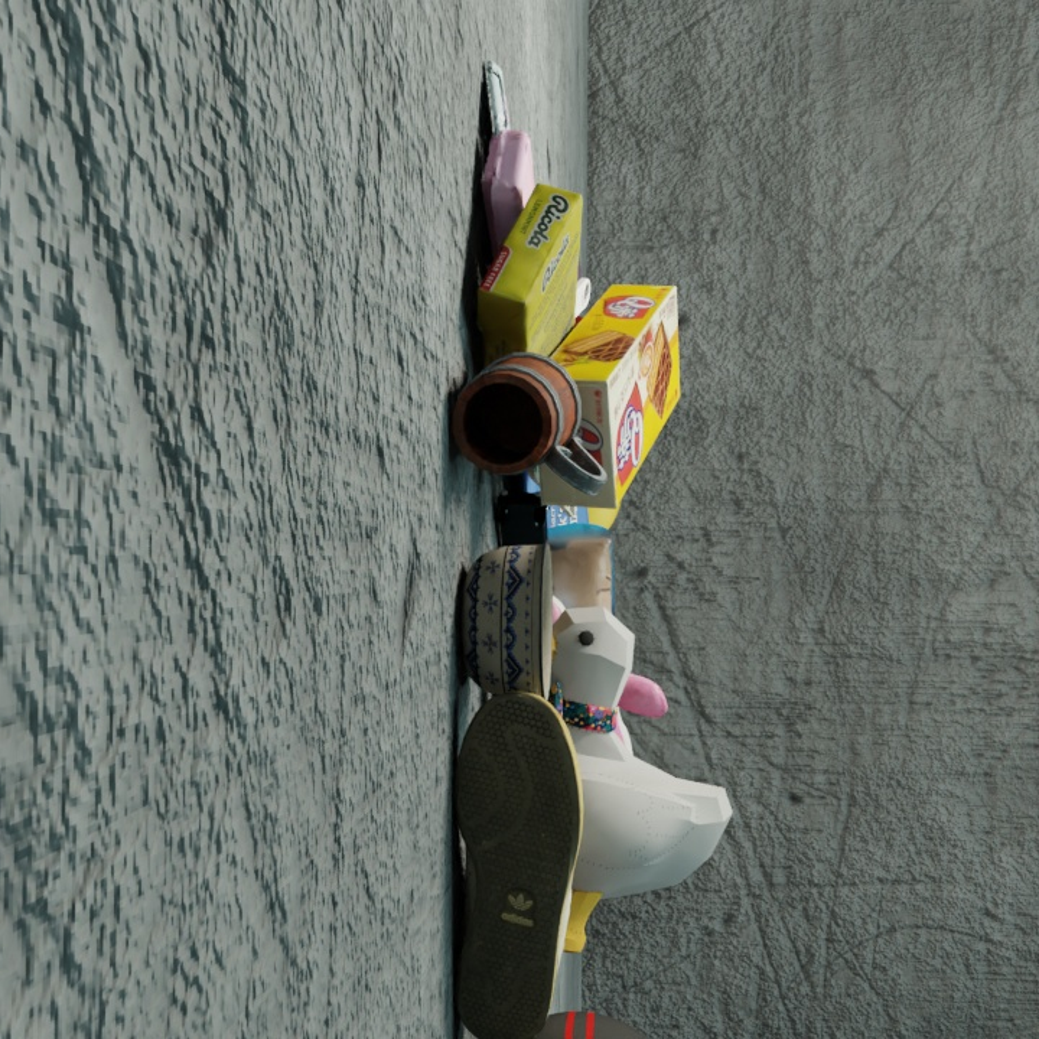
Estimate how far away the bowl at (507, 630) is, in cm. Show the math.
Endpoints: (509, 545), (506, 693)
Physical span ~ 10.5 cm
Span in the image = sqrt((509 - 506)**2 + (693 - 545)**2) = 148 px
Focal length ~ 1320 px
Distance from the camera = focal length * physical span / span in the image = 1320 * 10.5 / 148 = 93.6 cm
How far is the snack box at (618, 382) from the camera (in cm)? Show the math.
Endpoints: (626, 283), (600, 509)
Physical span ~ 18.6 cm
Span in the image = sqrt((626 - 600)**2 + (509 - 283)**2) = 227 px
Distance from the camera = focal length * physical span / span in the image = 1320 * 18.6 / 227 = 108.2 cm
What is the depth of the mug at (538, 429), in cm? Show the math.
Endpoints: (458, 392), (607, 480)
Physical span ~ 11.9 cm
Span in the image = sqrt((607 - 458)**2 + (480 - 392)**2) = 173 px
Distance from the camera = focal length * physical span / span in the image = 1320 * 11.9 / 173 = 90.8 cm
